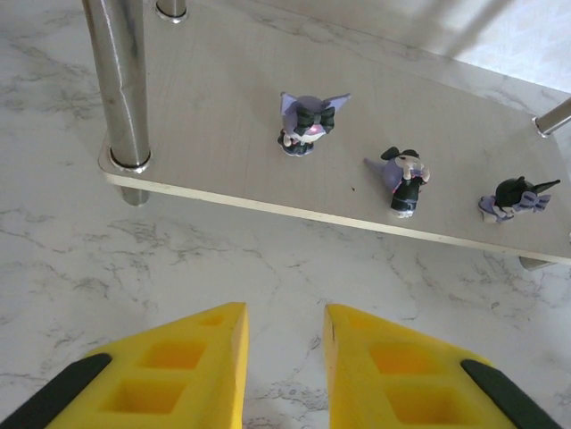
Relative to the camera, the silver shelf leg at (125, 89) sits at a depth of 18.3 centimeters.
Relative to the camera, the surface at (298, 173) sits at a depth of 29.3 centimeters.
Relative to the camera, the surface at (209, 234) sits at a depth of 31.6 centimeters.
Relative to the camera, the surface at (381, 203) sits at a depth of 30.9 centimeters.
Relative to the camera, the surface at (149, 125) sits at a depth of 26.6 centimeters.
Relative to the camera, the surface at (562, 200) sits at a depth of 39.8 centimeters.
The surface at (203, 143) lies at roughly 27.6 centimeters from the camera.
